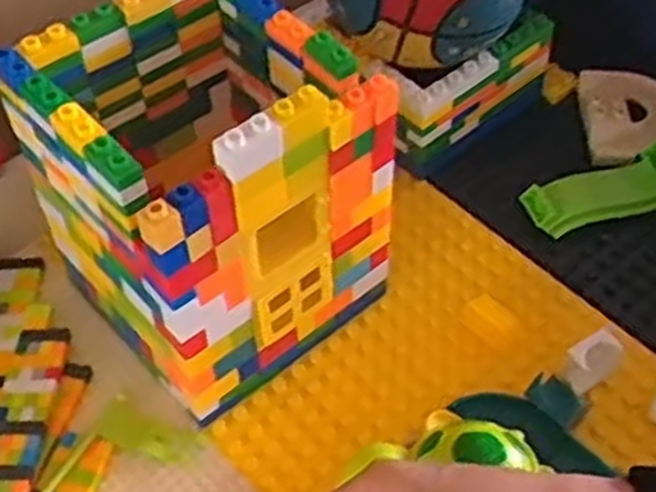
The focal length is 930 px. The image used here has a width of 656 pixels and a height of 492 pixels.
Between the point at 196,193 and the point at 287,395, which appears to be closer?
the point at 196,193

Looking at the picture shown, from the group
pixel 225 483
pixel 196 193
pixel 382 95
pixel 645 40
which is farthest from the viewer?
pixel 645 40

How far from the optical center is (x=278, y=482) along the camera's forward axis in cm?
56.8

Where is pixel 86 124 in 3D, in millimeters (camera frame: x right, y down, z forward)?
(-124, -62, 481)

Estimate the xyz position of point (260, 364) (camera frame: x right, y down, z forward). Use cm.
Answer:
(-4.3, 7.6, 59.8)

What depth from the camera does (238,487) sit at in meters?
0.568

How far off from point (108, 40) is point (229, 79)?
0.099m

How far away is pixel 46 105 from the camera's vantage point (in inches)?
19.47

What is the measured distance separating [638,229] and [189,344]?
354mm

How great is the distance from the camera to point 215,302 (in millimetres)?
521

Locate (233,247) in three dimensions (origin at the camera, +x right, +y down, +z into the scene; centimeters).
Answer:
(-5.1, 0.1, 50.5)

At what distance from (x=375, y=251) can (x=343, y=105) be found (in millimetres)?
139

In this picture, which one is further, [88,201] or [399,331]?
[399,331]

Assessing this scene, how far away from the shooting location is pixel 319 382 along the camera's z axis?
0.616 metres

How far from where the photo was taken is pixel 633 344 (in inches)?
24.07

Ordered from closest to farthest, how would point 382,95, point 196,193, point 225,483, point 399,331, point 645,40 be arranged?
1. point 196,193
2. point 382,95
3. point 225,483
4. point 399,331
5. point 645,40

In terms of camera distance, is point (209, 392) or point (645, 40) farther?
point (645, 40)

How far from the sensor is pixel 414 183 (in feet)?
2.415

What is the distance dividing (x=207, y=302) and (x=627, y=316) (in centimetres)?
30.9

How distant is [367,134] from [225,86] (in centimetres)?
15.9

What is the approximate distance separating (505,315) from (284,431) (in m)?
0.168

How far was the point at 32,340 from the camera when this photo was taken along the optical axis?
2.046 ft

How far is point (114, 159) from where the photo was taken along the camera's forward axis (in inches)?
18.39
